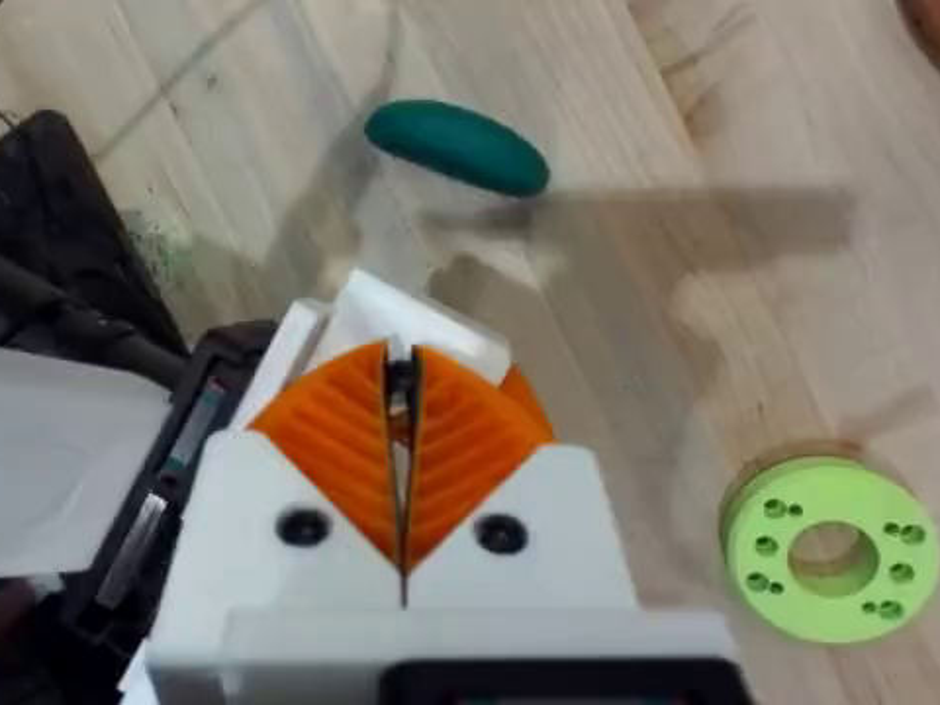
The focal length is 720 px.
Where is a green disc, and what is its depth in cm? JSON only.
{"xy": [843, 600], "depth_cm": 33.3}
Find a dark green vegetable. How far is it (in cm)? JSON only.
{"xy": [439, 136], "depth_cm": 33.0}
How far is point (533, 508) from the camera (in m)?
0.12
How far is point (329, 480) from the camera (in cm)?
13.5
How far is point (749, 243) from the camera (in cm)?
33.4
